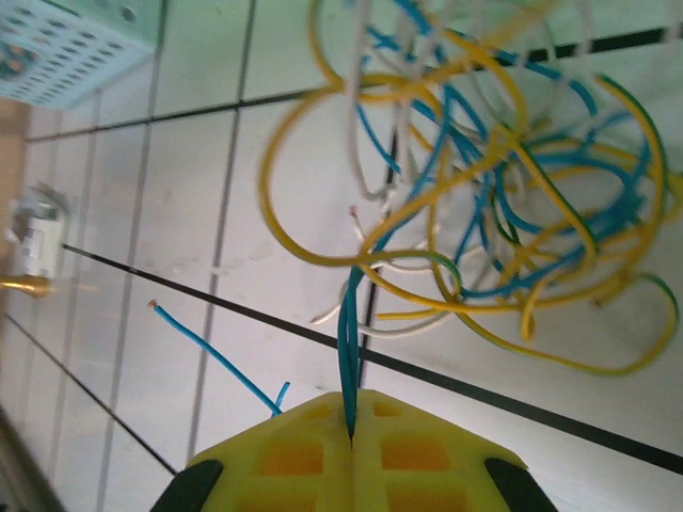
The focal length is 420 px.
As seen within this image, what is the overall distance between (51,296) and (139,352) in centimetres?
18.5

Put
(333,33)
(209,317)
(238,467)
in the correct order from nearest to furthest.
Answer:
(238,467), (333,33), (209,317)

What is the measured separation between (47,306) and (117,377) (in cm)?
16.6

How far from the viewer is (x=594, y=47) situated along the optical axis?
11.1cm

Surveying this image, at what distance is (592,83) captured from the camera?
0.362ft

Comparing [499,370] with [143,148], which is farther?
[143,148]

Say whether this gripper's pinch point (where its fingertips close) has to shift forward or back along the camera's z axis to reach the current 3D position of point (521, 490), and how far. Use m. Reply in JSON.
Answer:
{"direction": "back", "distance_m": 0.037}

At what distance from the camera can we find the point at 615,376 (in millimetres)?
103

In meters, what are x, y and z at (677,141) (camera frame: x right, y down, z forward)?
(0.079, -0.028, 0.098)

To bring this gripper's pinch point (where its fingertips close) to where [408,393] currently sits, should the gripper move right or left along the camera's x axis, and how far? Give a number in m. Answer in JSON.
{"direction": "right", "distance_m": 0.020}

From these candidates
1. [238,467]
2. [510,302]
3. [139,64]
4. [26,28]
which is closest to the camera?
[238,467]

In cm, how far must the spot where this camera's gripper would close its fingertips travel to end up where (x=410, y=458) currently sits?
2.4

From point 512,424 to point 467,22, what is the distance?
12.4 centimetres

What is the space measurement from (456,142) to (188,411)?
19.2cm

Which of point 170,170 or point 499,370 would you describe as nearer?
point 499,370

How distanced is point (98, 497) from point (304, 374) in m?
0.228

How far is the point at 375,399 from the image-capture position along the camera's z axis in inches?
3.34

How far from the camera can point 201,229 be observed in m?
0.228

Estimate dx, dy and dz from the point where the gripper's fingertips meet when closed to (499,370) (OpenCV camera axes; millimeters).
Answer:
(44, -3, 28)

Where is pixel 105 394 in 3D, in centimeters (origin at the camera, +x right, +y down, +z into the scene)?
(-16.7, 9.5, 29.5)

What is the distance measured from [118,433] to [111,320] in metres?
0.076

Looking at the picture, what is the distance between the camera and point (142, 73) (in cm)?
28.9

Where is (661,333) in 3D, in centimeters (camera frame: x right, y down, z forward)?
(7.5, 1.7, 9.8)

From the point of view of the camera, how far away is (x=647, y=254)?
10.0 centimetres

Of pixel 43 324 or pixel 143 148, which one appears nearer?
pixel 143 148

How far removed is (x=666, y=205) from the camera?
98mm

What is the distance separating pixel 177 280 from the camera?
24.1 cm
